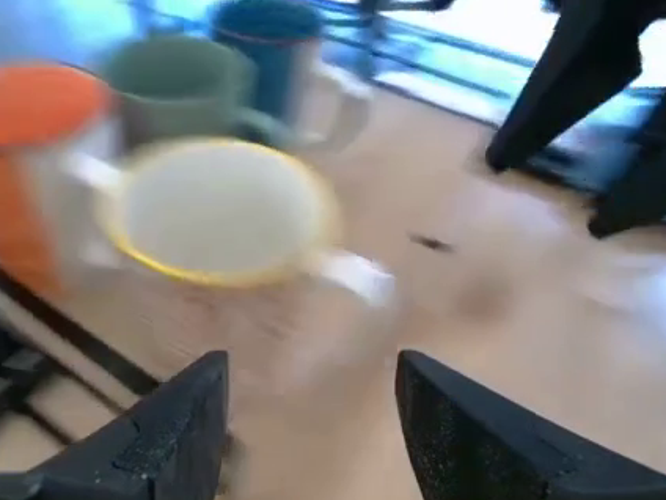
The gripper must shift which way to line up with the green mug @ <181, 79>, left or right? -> left
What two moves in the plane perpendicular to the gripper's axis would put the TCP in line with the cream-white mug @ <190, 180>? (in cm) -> left: 4.2 centimetres, up: 2.1 centimetres
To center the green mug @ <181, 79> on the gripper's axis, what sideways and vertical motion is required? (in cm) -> left: 6.4 centimetres, up: 6.5 centimetres
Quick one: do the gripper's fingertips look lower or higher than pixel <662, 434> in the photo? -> higher
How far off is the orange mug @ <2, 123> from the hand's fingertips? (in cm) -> 23.1 centimetres
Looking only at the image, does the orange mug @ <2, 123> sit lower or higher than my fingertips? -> higher
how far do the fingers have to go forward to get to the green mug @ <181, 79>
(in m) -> 0.252 metres
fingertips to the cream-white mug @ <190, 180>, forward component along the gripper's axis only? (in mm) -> 123 millimetres
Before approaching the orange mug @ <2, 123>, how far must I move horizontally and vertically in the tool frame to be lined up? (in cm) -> left: 14.5 centimetres, up: 4.3 centimetres
